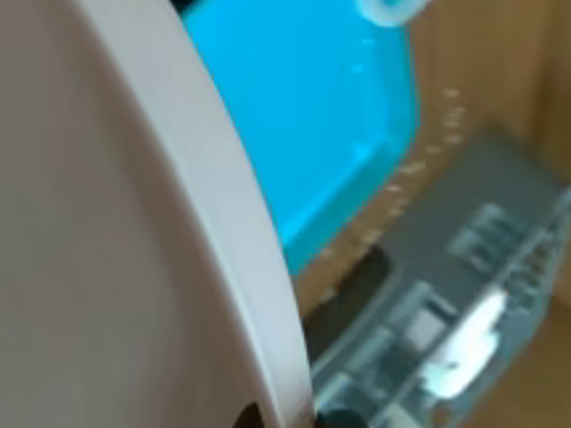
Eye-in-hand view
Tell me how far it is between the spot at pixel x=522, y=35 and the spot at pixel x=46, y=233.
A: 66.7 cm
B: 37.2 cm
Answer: A
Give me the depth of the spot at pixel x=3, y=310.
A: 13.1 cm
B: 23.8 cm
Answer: A
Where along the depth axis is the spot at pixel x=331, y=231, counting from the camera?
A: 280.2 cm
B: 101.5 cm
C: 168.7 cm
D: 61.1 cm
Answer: D
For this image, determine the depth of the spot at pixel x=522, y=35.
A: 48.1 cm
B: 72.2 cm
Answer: B
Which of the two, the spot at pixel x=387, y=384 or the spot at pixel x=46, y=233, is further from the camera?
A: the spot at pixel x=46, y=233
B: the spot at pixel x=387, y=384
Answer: B
